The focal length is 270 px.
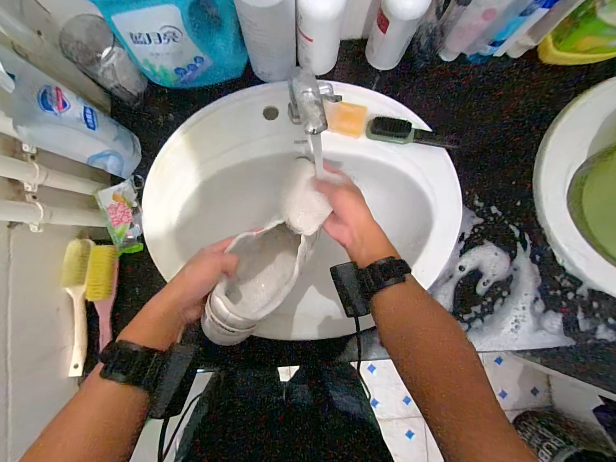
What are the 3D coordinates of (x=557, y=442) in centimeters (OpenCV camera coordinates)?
(101.3, 85.6, 109.2)

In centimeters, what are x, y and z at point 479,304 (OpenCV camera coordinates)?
(31.0, 13.3, 48.6)

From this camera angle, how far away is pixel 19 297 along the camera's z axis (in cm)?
36.7

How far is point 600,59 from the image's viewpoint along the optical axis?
47.2 centimetres

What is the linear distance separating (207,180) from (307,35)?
11.18 inches

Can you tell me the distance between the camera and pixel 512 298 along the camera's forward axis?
489 millimetres

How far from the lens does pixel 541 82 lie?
1.636 feet

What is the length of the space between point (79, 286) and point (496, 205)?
0.741m

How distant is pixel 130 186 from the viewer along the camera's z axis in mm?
458

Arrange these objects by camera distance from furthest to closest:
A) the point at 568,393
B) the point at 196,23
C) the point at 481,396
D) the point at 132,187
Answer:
the point at 568,393 > the point at 132,187 > the point at 196,23 > the point at 481,396

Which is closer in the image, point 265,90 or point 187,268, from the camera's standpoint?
point 187,268

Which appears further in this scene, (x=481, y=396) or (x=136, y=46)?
(x=136, y=46)

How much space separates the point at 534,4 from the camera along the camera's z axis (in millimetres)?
393

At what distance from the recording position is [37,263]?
0.388 metres

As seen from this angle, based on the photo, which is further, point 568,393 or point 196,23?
point 568,393

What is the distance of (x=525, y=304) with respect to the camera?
48.7 centimetres

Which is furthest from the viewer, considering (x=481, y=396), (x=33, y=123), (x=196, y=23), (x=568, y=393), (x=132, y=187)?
(x=568, y=393)

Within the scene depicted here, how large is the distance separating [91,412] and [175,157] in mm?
363

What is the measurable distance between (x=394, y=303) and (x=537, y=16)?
1.643ft

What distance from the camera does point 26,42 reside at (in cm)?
36.0

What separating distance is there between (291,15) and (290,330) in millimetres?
481

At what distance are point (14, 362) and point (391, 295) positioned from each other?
50.7 cm

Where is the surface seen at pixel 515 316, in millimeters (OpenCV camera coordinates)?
(376, 155, 487)
